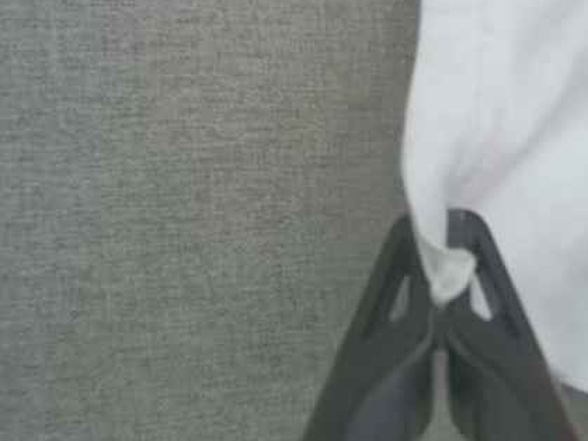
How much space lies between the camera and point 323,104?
0.520 feet

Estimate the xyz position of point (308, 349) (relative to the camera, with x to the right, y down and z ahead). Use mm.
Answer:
(3, 28, 155)

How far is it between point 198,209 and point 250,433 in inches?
1.94

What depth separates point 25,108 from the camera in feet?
0.503

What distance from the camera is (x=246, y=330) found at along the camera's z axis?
154 mm

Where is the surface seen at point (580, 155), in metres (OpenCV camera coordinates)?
(0.065, -0.015, 0.149)

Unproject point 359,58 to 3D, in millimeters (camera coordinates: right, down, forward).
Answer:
(15, -38, 160)

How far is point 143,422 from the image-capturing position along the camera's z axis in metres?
0.152

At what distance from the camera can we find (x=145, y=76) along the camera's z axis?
0.511 feet

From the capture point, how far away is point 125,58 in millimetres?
156

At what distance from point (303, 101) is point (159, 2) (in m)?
0.039

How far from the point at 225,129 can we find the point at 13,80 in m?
0.044

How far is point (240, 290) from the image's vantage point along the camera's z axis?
154mm

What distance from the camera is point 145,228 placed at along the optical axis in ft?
0.503

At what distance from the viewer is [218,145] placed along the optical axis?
0.511 ft
